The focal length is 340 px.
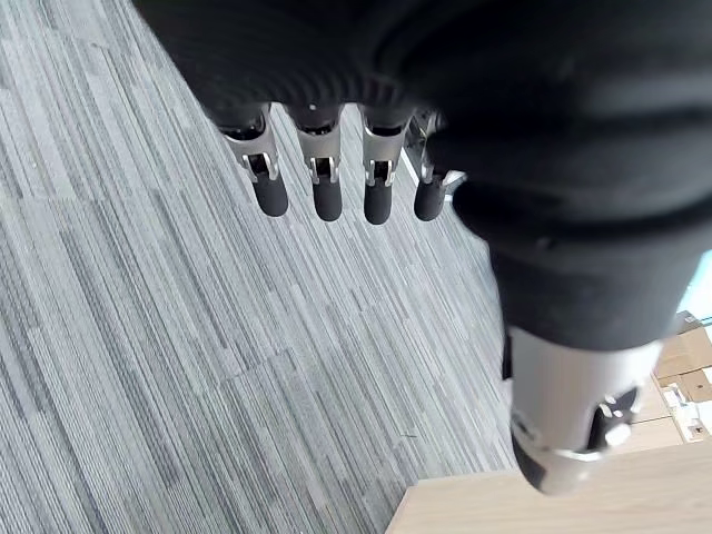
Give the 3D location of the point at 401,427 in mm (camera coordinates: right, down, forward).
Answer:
(127, 550, 1232)

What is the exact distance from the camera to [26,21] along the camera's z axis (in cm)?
71.0

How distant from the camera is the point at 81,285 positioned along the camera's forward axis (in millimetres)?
626

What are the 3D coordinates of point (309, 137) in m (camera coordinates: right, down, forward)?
(-0.024, -0.059, 0.142)

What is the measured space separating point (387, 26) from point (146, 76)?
118.6 cm

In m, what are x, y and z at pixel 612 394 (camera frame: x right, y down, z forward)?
(0.038, 0.018, 0.053)

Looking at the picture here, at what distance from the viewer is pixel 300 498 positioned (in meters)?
0.805

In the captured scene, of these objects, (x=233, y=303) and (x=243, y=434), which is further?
(x=233, y=303)

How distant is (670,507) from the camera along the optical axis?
0.621 metres

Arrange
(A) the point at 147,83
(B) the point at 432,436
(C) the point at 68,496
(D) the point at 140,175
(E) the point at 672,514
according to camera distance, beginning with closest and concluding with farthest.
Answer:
(C) the point at 68,496 → (E) the point at 672,514 → (D) the point at 140,175 → (A) the point at 147,83 → (B) the point at 432,436

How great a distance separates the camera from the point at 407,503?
0.985m

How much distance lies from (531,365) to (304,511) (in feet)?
3.066

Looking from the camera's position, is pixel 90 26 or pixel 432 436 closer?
pixel 90 26

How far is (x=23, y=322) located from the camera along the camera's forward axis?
0.541 metres

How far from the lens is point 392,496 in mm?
1051

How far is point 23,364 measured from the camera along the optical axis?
1.713ft

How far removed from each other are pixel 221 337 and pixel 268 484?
347mm

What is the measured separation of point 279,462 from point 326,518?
0.650 feet

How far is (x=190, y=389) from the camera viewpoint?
0.704 metres

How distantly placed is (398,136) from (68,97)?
3.149 ft

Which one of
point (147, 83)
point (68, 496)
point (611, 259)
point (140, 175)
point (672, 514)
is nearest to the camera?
point (611, 259)

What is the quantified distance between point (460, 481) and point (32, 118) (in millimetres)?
1326

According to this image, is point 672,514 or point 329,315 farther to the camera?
point 329,315
